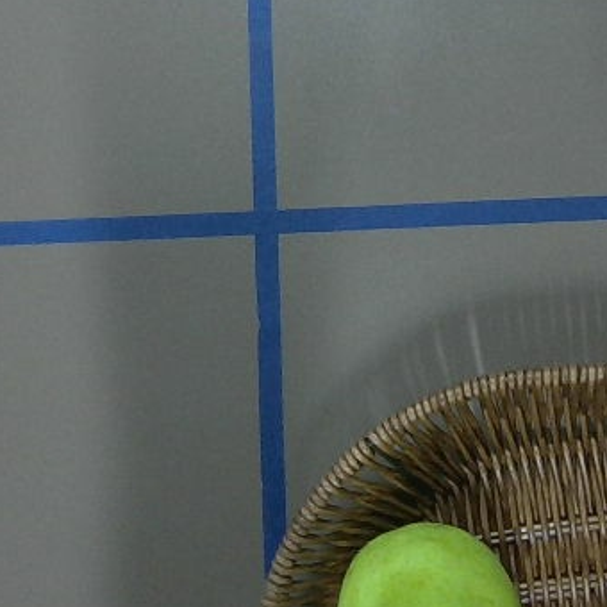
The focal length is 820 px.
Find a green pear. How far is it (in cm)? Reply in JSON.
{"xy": [424, 584], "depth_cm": 27.0}
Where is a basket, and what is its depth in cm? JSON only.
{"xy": [547, 463], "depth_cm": 32.8}
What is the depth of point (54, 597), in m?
0.346
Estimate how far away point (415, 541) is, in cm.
29.1
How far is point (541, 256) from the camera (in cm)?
34.0
